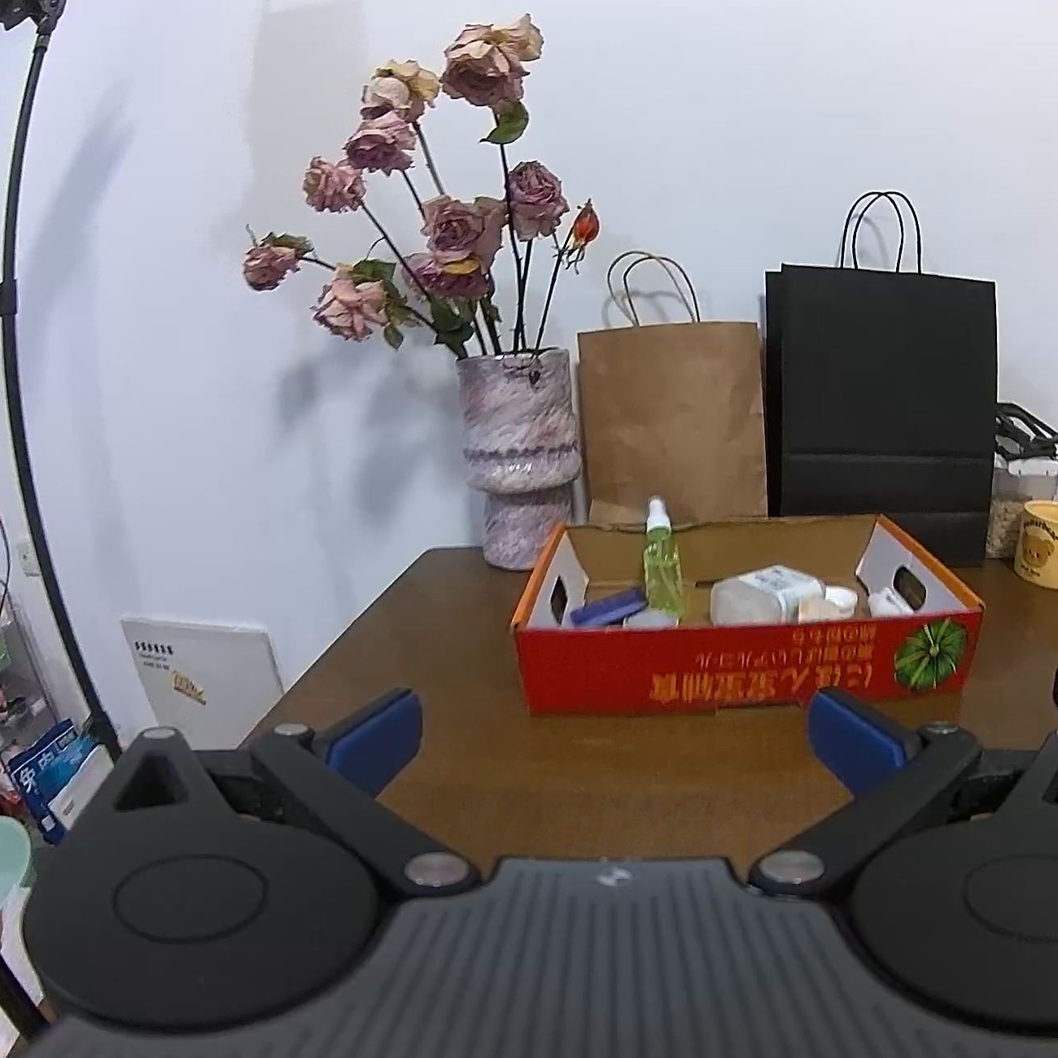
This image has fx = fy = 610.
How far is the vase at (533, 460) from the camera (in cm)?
66.9
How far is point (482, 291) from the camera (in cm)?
53.3
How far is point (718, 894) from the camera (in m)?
0.06
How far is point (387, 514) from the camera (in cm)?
80.1
